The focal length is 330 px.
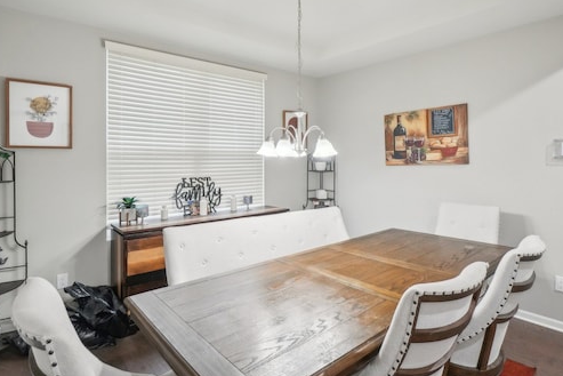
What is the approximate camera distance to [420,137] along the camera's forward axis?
3.56 m

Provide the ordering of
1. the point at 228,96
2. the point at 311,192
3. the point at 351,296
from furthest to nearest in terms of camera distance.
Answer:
the point at 311,192
the point at 228,96
the point at 351,296

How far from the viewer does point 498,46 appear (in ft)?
9.85

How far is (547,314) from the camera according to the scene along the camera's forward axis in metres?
2.90

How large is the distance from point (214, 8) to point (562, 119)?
10.00ft

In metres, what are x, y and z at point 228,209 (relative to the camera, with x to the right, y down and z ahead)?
(-0.60, 0.24, 3.77)

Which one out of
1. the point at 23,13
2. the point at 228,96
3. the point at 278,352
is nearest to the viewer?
the point at 278,352

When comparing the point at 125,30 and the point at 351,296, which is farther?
the point at 125,30

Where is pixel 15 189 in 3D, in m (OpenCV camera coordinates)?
(-2.04, 0.00, 2.51)

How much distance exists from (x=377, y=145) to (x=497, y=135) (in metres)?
1.25

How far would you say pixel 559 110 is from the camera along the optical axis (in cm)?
271

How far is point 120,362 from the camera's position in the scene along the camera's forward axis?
2.32 metres

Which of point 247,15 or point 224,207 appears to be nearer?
point 247,15

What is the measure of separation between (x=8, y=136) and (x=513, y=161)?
13.7ft

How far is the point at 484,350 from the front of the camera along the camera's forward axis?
1602mm

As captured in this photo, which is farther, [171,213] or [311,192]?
[311,192]

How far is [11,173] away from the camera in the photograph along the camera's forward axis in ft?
8.30

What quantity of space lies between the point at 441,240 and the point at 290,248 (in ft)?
3.81

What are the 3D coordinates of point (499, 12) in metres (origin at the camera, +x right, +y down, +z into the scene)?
(1.75, -1.41, 2.60)

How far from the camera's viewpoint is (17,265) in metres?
2.57

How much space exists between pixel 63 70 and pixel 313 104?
303 cm

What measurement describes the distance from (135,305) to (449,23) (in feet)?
10.3

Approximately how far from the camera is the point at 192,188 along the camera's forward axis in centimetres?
348
